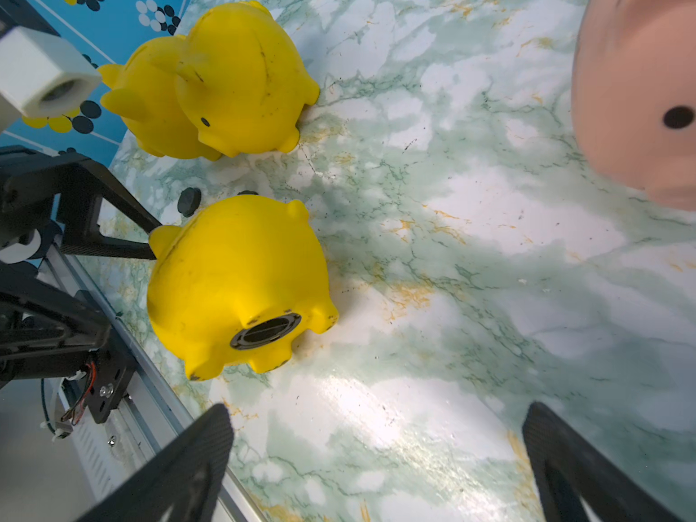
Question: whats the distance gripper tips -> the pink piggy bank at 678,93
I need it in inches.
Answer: Approximately 5.5 inches

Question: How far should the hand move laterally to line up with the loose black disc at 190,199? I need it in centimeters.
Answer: Left by 20.9 centimeters

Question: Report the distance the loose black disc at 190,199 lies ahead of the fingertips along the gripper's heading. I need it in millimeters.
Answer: Approximately 267 millimeters

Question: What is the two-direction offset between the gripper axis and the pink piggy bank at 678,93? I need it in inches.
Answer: Right by 3.9 inches, up by 3.4 inches

